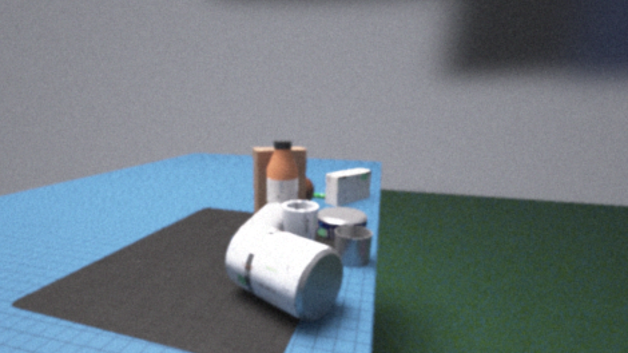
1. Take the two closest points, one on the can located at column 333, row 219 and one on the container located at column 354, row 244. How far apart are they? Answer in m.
0.039
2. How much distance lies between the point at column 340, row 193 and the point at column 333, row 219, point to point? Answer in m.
0.206
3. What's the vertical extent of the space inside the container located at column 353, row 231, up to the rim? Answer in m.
0.040
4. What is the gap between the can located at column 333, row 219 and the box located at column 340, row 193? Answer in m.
0.119
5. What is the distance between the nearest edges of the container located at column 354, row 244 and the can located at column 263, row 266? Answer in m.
0.075
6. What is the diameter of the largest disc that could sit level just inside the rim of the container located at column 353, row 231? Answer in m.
0.047
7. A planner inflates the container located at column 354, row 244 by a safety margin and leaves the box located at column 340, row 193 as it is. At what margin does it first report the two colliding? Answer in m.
0.243
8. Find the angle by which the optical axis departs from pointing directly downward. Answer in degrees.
79
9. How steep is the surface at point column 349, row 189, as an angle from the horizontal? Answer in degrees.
90
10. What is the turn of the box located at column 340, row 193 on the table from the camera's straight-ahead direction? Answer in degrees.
45
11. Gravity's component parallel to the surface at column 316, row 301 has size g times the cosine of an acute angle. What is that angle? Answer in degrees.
0
